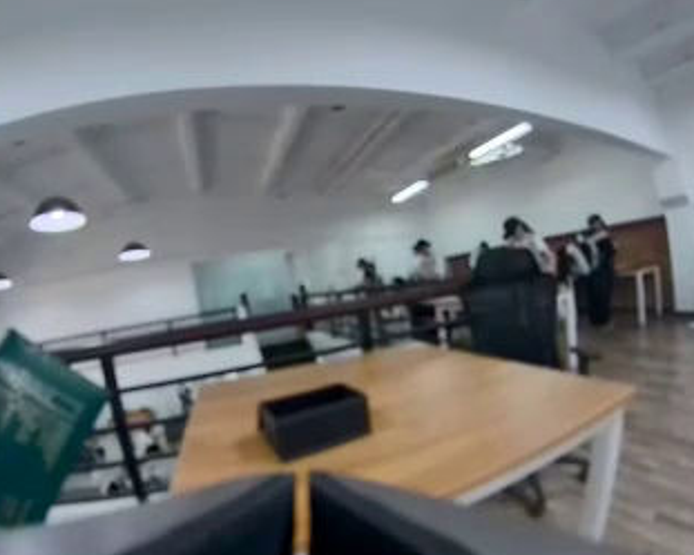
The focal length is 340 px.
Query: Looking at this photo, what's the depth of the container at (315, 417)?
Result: around 60.8 cm
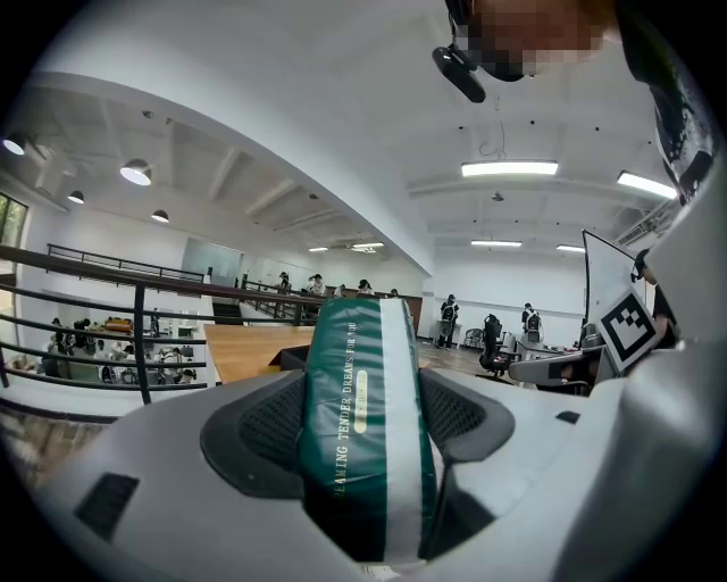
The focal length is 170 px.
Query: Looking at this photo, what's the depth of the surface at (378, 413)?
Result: around 7.3 cm
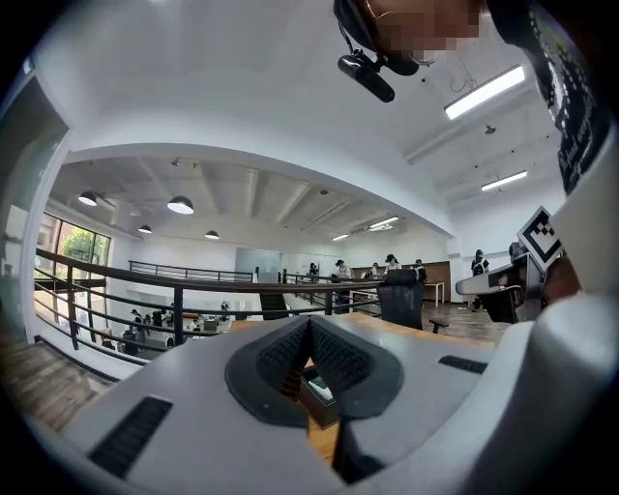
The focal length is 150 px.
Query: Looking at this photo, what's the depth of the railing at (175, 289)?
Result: around 82.0 cm
